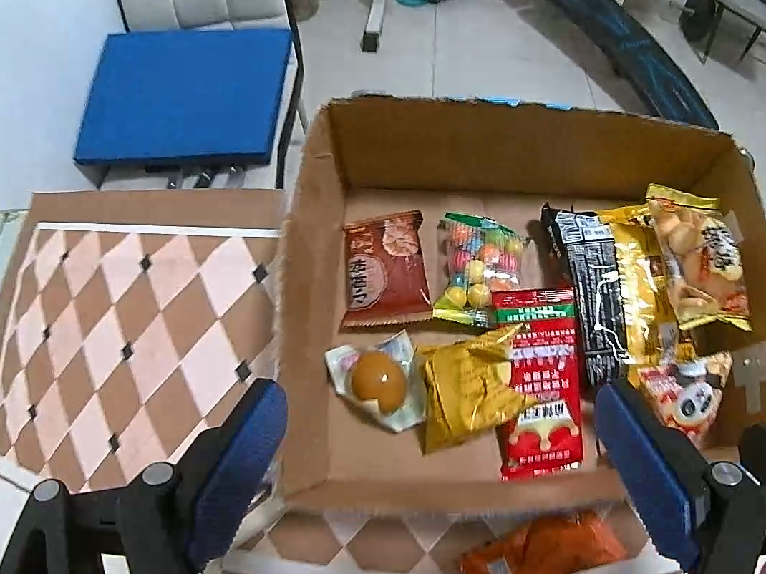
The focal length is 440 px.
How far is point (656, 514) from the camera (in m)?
0.073
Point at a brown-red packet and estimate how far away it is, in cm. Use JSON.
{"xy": [382, 247], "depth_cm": 33.5}
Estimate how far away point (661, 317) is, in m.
0.300
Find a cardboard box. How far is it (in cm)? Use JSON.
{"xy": [374, 156], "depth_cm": 33.7}
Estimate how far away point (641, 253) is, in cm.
32.1
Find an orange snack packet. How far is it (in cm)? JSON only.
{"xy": [517, 570], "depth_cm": 24.5}
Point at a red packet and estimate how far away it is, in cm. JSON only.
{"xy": [541, 441], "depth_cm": 28.9}
